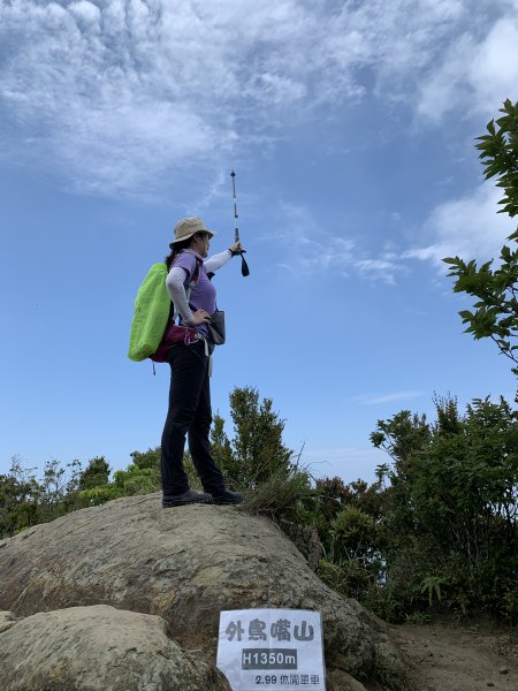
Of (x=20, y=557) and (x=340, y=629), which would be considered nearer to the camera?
(x=340, y=629)

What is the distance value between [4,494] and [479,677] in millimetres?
10696

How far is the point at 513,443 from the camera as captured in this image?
17.9ft

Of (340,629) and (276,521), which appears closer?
(340,629)

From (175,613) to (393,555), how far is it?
433 centimetres

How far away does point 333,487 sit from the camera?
9.53 meters

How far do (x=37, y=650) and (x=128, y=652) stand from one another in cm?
53

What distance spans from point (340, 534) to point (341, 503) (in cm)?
145

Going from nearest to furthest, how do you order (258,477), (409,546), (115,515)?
(115,515) < (409,546) < (258,477)

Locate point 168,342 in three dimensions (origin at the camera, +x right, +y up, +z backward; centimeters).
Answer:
(-75, 2, -520)

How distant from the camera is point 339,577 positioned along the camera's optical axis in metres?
6.28

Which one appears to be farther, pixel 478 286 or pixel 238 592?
pixel 478 286

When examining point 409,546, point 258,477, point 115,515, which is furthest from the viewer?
point 258,477

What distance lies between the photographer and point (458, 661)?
5156mm

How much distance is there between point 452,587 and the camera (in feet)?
20.9

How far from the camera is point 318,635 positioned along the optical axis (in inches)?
143

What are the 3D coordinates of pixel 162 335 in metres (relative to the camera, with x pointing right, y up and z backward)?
(-0.79, 0.08, -5.15)

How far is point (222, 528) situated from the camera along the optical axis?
4.67m

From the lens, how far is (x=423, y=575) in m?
6.55

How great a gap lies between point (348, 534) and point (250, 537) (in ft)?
11.4

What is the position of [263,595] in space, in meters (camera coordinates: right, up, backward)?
(0.02, -1.50, -3.78)

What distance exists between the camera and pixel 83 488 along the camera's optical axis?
13.8 metres

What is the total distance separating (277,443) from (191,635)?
5.97 meters
